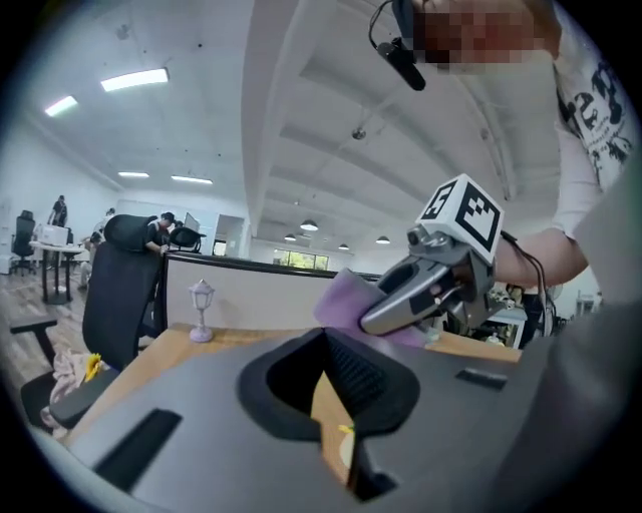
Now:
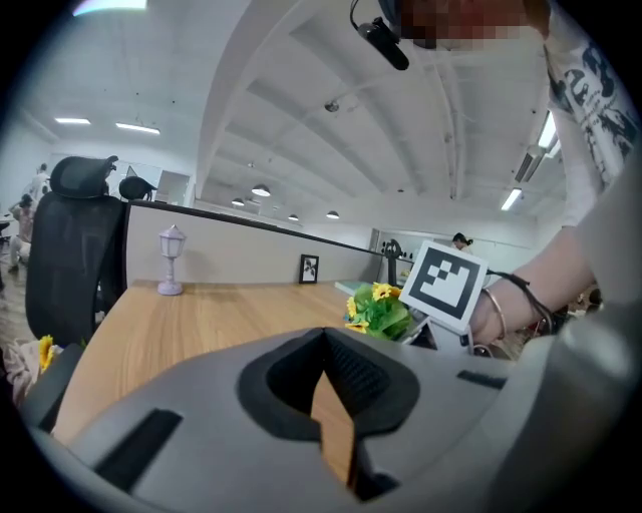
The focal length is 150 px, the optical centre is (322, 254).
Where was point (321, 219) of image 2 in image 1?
[371, 246]
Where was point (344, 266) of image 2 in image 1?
hidden
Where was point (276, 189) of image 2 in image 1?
[324, 222]
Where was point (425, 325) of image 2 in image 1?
moved
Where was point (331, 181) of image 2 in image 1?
[376, 207]
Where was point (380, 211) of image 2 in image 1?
hidden
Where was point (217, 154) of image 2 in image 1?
[266, 196]
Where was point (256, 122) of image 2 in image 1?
[295, 164]
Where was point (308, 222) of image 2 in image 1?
[359, 250]
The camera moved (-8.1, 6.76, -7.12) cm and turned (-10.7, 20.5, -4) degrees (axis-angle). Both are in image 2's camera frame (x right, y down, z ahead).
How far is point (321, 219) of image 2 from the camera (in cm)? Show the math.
Match in image 1: (371, 246)
Lens distortion: small
Corrected for the turn = (371, 246) rotated by (10.7, -20.5, 4) degrees = (317, 220)
Parallax in x = 317 − 321 = -4 px, too small to triangulate
Depth by eye ≈ 652.6 cm
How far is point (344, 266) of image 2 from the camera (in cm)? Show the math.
Match in image 1: hidden, so can't triangulate
Depth by eye ≈ 107.6 cm
